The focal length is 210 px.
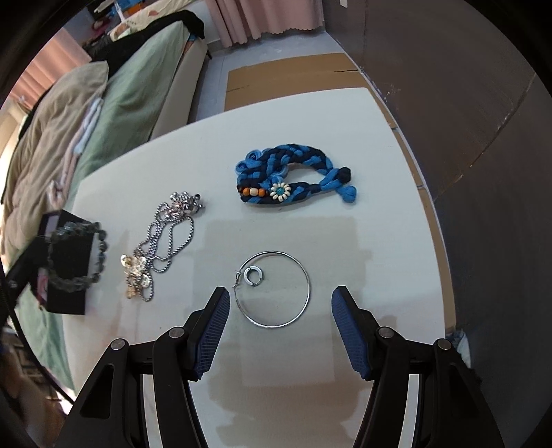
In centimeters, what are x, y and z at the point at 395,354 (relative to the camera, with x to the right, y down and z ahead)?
(4.2, 4.3, 6.1)

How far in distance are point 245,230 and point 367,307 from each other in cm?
10.0

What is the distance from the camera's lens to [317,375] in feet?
0.385

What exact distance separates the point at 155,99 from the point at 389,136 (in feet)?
2.269

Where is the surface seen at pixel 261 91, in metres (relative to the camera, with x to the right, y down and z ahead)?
(-0.082, -0.683, 0.821)

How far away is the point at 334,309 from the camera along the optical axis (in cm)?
11.3

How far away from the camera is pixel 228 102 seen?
0.838m

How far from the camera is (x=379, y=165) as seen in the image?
0.145 meters

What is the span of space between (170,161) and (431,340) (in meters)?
0.278

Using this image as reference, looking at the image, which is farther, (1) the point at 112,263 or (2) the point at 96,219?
(2) the point at 96,219

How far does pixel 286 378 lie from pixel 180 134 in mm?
253

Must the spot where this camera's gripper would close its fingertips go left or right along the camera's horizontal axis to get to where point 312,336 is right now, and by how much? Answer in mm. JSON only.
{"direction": "right", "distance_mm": 21}

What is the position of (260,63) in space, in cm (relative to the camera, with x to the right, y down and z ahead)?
(-10.6, -99.2, 90.7)

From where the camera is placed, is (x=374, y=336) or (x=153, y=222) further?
(x=153, y=222)

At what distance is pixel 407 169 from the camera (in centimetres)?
13.9

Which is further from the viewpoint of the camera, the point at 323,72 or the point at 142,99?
the point at 323,72

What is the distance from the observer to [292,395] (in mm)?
116

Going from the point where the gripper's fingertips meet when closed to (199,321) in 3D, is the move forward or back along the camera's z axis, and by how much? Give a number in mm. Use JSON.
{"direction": "back", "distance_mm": 45}

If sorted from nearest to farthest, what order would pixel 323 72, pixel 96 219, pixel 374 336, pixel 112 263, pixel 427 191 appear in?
pixel 374 336
pixel 112 263
pixel 96 219
pixel 427 191
pixel 323 72

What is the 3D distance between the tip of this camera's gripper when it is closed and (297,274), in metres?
0.019

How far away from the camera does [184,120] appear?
2.221ft

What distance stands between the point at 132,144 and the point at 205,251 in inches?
18.33

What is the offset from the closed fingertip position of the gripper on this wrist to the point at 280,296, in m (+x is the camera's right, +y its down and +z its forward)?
(0.000, 0.003, 0.008)

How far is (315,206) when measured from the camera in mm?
148

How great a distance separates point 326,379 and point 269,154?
6.36 inches

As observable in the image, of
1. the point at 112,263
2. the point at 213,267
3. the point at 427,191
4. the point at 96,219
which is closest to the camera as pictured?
the point at 213,267

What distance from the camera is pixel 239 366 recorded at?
12.9 cm
